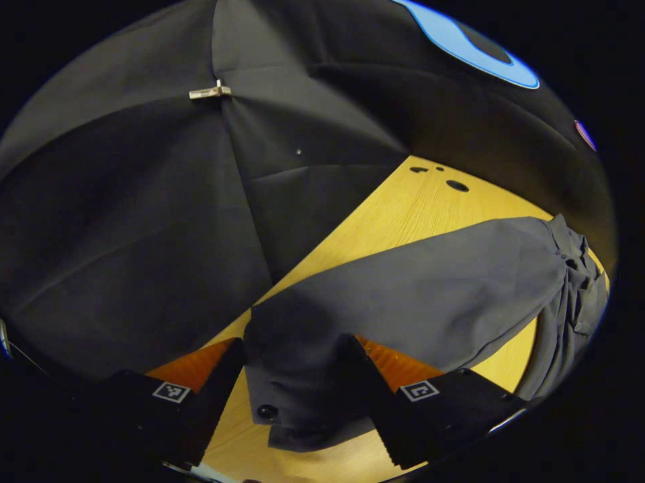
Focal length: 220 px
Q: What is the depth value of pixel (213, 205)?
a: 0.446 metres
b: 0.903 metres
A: a
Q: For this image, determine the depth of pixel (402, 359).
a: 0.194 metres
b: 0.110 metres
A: b
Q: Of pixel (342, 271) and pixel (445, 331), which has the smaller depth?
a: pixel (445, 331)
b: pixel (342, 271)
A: a
